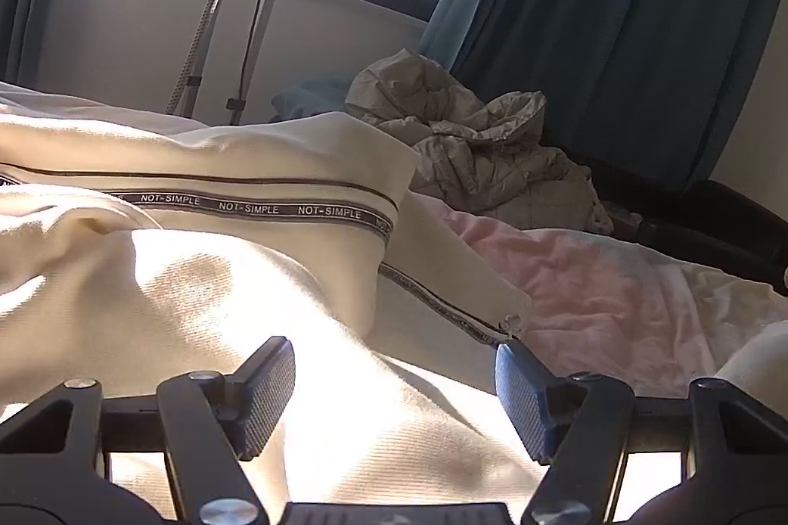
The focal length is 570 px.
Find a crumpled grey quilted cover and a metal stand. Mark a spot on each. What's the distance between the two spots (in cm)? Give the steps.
Crumpled grey quilted cover: at (477, 140), depth ~ 130.2 cm
Metal stand: at (267, 4), depth ~ 125.3 cm
Gap in the image plane ~ 59.2 cm
Depth gap = 130.2 - 125.3 = 4.9 cm
Distance = sqrt(gap in the image plane**2 + depth gap**2) = sqrt(59.2**2 + 4.9**2) = 59.4 cm
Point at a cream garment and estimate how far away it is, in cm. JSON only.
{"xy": [99, 284], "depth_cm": 24.1}
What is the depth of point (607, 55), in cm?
167.8
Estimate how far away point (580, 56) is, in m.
1.696
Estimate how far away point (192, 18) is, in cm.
154.5
